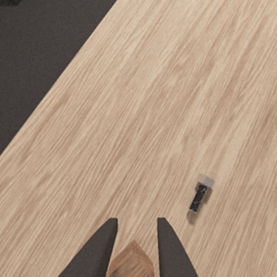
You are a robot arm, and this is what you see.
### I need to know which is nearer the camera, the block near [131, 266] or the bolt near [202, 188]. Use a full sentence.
In this photo, of the block near [131, 266] and the bolt near [202, 188], the one closer to the camera is the block.

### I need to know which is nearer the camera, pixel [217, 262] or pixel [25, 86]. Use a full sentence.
In this photo, of pixel [217, 262] and pixel [25, 86], the one closer to the camera is pixel [217, 262].

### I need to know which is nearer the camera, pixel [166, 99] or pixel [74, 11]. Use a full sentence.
In this photo, of pixel [166, 99] and pixel [74, 11], the one closer to the camera is pixel [166, 99].

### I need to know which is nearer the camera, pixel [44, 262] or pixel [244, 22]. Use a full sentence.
In this photo, of pixel [44, 262] and pixel [244, 22], the one closer to the camera is pixel [44, 262].

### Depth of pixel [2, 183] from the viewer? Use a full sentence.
From the viewpoint of this photo, pixel [2, 183] is 20.9 cm away.

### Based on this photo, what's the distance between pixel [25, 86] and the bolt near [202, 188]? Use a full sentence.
The segment joining pixel [25, 86] and the bolt near [202, 188] has a length of 132.9 cm.

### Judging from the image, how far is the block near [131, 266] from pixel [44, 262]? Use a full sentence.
The segment joining the block near [131, 266] and pixel [44, 262] has a length of 10.5 cm.

